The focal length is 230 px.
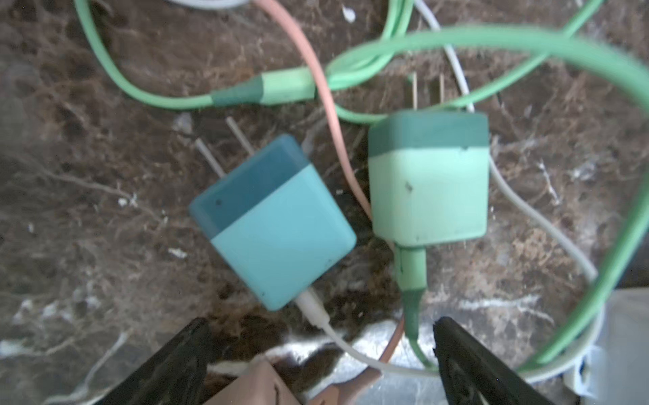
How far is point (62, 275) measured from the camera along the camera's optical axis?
0.09 metres

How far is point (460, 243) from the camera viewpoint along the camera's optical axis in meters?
0.11

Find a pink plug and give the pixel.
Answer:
[256,385]

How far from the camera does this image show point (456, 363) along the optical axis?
0.262ft

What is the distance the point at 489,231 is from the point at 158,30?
17.1cm

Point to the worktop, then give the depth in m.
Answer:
(88, 210), 0.089 m

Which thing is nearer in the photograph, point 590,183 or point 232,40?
point 232,40

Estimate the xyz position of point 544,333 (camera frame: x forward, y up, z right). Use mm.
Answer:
(124, -67, 122)

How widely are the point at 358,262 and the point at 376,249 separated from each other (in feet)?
0.03

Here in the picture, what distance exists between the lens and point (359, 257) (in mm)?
106

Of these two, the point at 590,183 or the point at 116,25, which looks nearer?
the point at 116,25

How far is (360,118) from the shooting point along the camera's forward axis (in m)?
0.10

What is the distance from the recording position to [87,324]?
3.58 inches

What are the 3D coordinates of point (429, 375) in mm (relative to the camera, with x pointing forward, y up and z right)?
(113, -81, 54)

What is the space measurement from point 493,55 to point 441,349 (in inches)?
5.08

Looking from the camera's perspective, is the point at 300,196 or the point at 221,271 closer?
the point at 300,196

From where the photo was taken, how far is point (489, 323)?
119 mm

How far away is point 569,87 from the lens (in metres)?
0.12

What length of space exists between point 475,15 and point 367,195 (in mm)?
96
